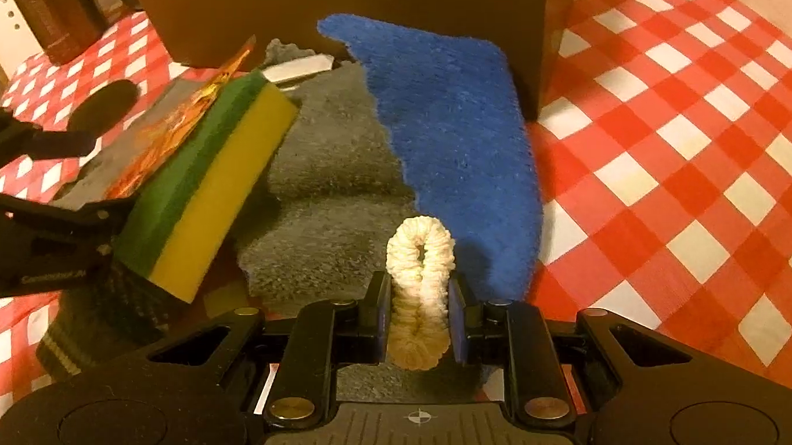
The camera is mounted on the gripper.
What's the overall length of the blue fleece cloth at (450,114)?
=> 12.2 cm
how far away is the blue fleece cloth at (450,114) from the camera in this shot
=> 18.8 cm
